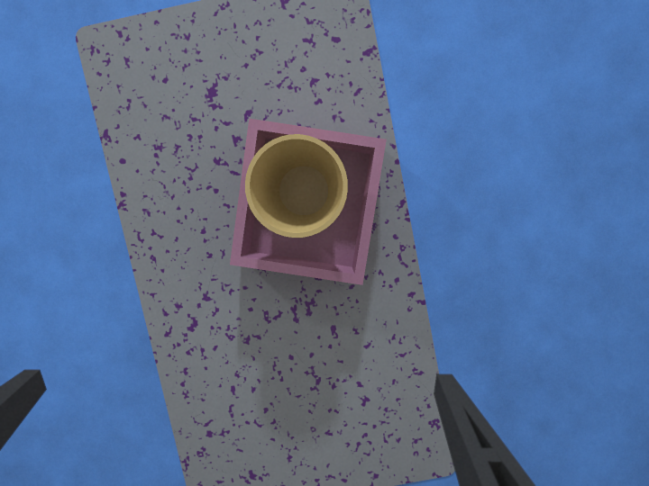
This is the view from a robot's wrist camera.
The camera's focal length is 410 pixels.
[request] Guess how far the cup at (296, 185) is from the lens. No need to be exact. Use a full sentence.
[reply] The distance from the camera to the cup at (296, 185) is 34 centimeters.
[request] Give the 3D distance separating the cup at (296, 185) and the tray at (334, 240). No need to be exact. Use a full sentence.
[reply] Measured point to point, the cup at (296, 185) and the tray at (334, 240) are 6 centimeters apart.
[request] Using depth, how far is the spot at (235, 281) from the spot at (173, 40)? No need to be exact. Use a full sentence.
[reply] From the spot at (235, 281) to the spot at (173, 40) it is 20 centimeters.
